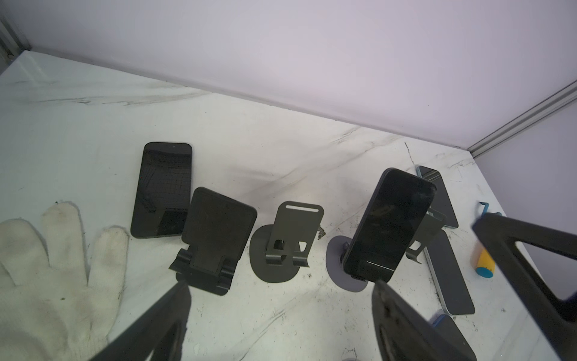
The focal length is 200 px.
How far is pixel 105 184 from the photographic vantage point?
0.289 metres

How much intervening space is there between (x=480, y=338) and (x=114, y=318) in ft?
1.849

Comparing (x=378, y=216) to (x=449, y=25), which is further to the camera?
(x=449, y=25)

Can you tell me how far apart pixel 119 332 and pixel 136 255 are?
7.7cm

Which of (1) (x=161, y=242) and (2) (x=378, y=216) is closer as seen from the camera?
(2) (x=378, y=216)

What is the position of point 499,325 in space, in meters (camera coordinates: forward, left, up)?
(0.380, -0.405, -0.260)

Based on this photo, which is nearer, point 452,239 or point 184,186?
point 184,186

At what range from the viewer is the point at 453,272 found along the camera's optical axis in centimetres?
39.7

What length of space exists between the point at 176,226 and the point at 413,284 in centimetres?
41.0

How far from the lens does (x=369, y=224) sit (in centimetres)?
25.9

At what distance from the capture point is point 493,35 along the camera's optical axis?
40.2 cm

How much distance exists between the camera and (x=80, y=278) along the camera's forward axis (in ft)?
0.752

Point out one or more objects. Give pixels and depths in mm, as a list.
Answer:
- black folding stand [215,240]: 222 mm
- white glove [59,281]: 223 mm

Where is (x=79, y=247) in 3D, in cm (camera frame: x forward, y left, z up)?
(24.6, 24.9, -7.9)

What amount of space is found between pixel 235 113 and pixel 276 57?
5.46 inches

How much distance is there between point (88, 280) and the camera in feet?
0.757

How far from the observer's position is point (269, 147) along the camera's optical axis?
41.1cm

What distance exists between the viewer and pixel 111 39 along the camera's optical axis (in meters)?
0.379
